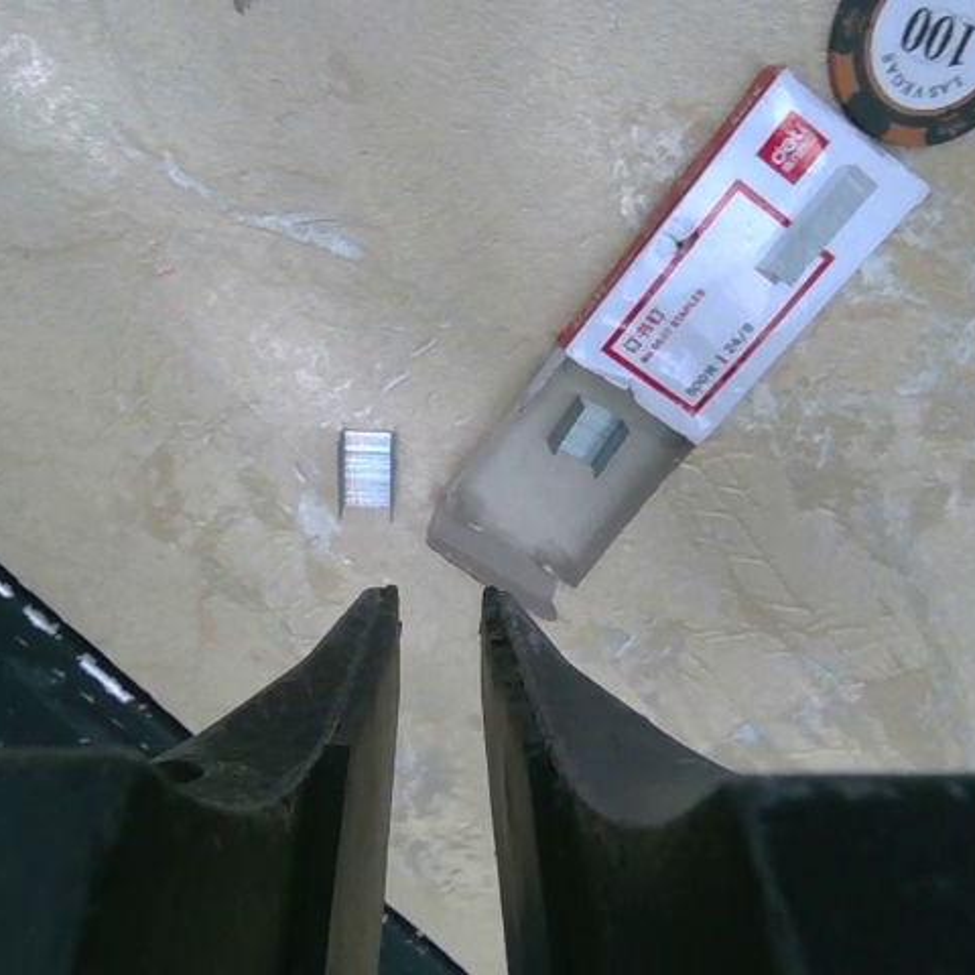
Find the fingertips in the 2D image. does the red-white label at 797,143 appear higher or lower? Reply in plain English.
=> The red-white label at 797,143 is higher in the 2D image.
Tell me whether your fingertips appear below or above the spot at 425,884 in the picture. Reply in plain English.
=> In the picture, the fingertips are above the spot at 425,884.
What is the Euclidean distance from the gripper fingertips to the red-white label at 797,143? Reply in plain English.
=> Estimated at 12.0 cm.
